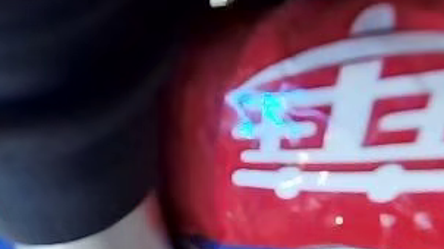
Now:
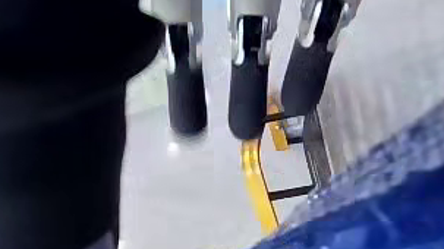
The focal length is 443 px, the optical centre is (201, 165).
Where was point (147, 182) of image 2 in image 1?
hidden
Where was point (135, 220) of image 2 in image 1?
out of view
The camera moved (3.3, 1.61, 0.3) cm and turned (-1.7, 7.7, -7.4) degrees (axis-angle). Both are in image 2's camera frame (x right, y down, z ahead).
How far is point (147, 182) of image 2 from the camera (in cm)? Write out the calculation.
Same point in image 1: hidden, so can't triangulate
Estimated depth ≈ 48.8 cm
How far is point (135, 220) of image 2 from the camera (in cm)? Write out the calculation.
Same point in image 1: out of view, so can't triangulate
Estimated depth ≈ 51.5 cm
